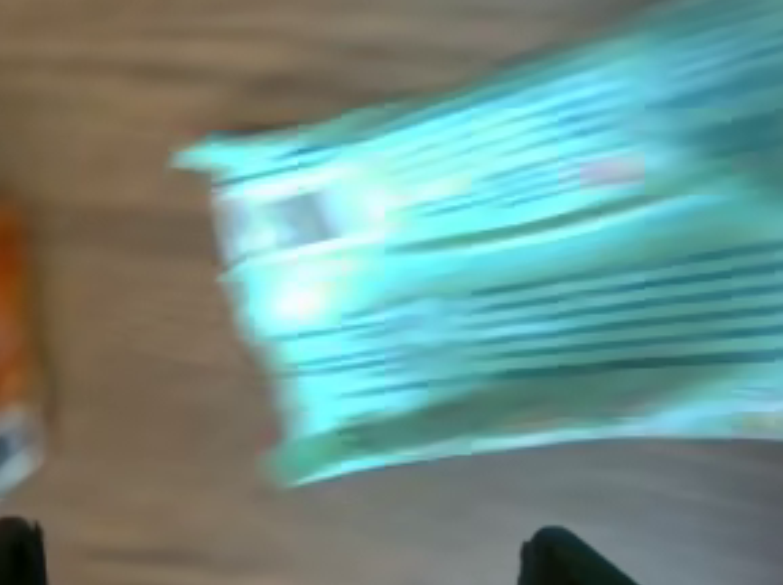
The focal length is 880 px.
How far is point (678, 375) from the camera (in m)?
0.162
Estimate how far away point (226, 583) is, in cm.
22.8
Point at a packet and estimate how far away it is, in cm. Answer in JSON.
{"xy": [608, 247], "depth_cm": 15.6}
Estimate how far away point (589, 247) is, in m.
0.157
